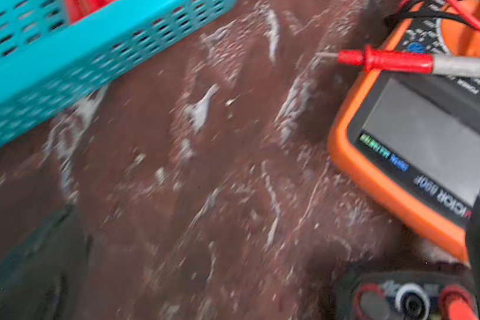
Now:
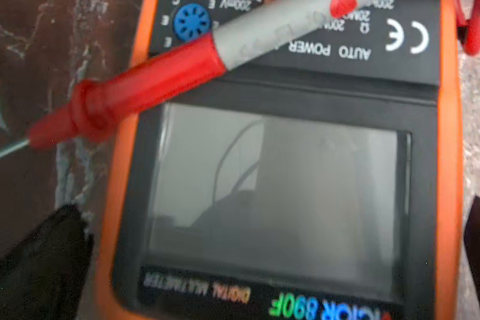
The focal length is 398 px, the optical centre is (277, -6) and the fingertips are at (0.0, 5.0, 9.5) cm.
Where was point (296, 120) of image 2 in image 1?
[449, 114]
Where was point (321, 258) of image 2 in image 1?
[444, 174]
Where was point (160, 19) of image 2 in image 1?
[402, 41]
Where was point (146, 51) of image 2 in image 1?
[391, 50]
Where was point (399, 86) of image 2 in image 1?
out of view
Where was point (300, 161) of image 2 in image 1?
[446, 131]
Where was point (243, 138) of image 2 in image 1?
[422, 107]
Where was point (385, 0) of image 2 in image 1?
out of view
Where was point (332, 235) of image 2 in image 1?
[452, 168]
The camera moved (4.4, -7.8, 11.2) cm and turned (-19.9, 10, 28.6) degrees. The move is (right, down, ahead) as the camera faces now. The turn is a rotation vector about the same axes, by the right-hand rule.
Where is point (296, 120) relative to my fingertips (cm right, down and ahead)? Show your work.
In image 1: (449, 114)
Lens distortion: small
Without the rotation = (449, 114) rotated by (19.9, -10, -28.6) degrees = (373, -99)
Shift in y = -99 - 120 = -219 px
Pixels from centre = -99 - (-6) = -93 px
Depth = (focal length * move down - pixels from centre * move ahead) / shift = (398 * (-7.8) - (-93) * 11.2) / (-219) = (-3104.4 - (-1041.6)) / (-219) = -2062.8 / (-219) = 9.4 cm
Right of the camera: about 0.4 cm
Down from the camera: about 2.8 cm
Offset = (right, down, depth) - fingertips = (0.4, 2.8, 9.4) - (0.0, 5.0, 9.5) = (0.4, -2.2, -0.1) cm
Would closing now pinch that exact spot? no
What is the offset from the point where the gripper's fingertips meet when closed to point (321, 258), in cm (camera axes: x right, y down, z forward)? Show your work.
In image 1: (444, 174)
Lens distortion: small
Without the rotation = (444, 174) rotated by (19.9, -10, -28.6) degrees = (388, -48)
Shift in y = -48 - 258 = -306 px
Pixels from centre = -48 - (-6) = -42 px
Depth = (focal length * move down - pixels from centre * move ahead) / shift = (398 * (-7.8) - (-42) * 11.2) / (-306) = (-3104.4 - (-470.4)) / (-306) = -2634 / (-306) = 8.6 cm
Right of the camera: about 1.0 cm
Down from the camera: about 5.3 cm
Offset = (right, down, depth) - fingertips = (1.0, 5.3, 8.6) - (0.0, 5.0, 9.5) = (1.0, 0.3, -0.9) cm
Would closing now pinch that exact spot? yes
